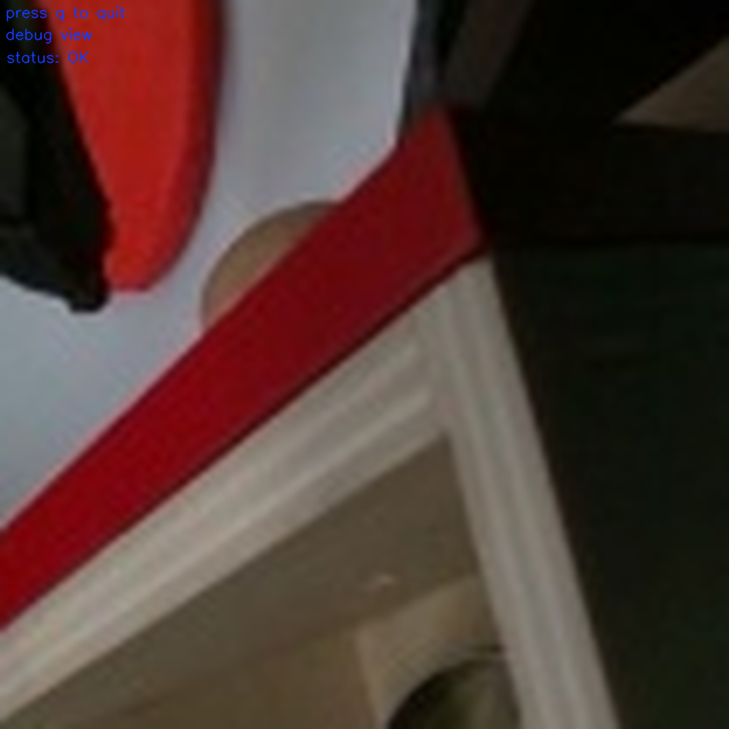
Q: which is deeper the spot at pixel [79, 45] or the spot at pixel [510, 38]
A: The spot at pixel [79, 45]
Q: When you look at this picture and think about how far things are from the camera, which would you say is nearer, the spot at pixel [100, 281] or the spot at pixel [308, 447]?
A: The spot at pixel [308, 447]
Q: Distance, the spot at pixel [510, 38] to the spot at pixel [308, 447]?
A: 4.0 centimetres
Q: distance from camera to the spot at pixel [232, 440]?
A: 6.7 centimetres
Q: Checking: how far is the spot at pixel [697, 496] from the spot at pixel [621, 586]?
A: 0.9 centimetres
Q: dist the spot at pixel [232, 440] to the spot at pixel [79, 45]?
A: 14.6 centimetres
